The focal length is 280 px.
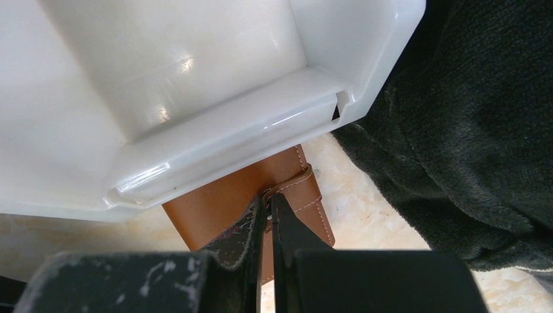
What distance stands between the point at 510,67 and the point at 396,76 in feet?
0.13

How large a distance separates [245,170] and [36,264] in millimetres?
119

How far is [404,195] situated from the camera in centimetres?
14.7

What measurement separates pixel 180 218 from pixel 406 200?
0.390ft

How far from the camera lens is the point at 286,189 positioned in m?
0.15

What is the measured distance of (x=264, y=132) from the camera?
0.12 meters

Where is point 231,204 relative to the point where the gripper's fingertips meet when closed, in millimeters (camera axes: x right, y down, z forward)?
(-20, 4, 0)

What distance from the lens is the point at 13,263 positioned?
0.463 ft

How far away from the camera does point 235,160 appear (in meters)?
0.13

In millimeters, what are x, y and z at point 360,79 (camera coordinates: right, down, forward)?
(32, -30, 109)

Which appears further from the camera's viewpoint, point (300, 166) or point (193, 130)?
point (300, 166)

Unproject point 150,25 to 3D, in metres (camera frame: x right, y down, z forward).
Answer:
(-0.052, -0.055, 0.116)

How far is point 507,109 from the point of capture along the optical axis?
0.09 m

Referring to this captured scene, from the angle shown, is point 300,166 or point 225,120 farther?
point 300,166

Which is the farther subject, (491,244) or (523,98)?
(491,244)

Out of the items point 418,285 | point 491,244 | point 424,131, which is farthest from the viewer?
point 491,244

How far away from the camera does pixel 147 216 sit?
0.484 ft

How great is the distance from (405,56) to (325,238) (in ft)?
0.36

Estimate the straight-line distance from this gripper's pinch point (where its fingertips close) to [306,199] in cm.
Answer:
2.3

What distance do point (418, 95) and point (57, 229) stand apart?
0.577ft

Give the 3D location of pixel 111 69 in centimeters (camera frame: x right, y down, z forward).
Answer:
(-7.0, -3.8, 11.9)

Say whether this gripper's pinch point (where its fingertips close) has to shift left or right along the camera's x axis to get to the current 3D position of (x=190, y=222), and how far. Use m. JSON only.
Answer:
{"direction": "left", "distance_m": 0.041}

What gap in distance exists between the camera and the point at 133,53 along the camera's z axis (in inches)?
4.67

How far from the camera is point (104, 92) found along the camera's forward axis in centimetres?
12.2

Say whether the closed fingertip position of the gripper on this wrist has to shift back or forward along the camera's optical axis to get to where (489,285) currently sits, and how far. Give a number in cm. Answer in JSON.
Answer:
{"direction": "forward", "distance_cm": 9.1}

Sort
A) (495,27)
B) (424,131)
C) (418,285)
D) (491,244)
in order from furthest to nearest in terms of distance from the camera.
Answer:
(491,244)
(424,131)
(495,27)
(418,285)

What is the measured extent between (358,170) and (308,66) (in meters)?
0.07
